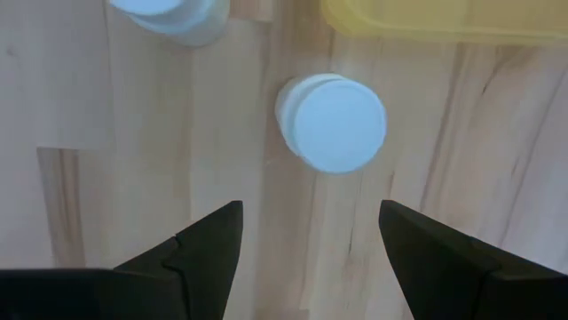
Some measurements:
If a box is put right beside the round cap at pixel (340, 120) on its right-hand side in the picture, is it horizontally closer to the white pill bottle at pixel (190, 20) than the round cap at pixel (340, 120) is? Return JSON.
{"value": "no"}
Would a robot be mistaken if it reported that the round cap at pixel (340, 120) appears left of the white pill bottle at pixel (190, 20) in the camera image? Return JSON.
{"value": "yes"}
